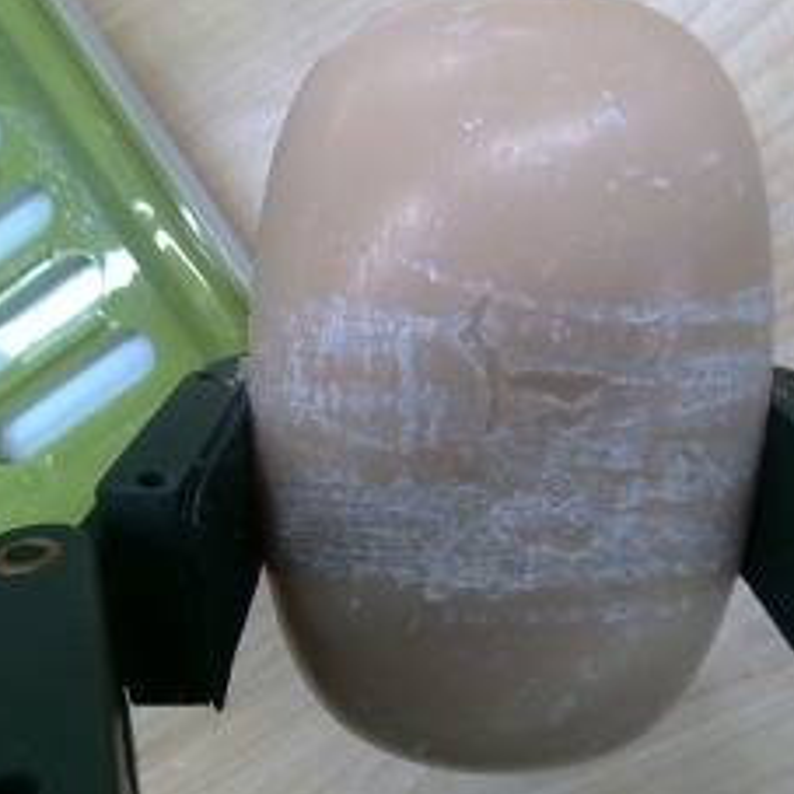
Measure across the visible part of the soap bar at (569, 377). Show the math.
Actual size ≈ 5.2 cm
Edges: (250, 377), (767, 377)
Size in pixels = 767 - 250 = 517 px
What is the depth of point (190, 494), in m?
0.07
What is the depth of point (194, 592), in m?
0.07
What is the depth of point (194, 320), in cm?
14.2
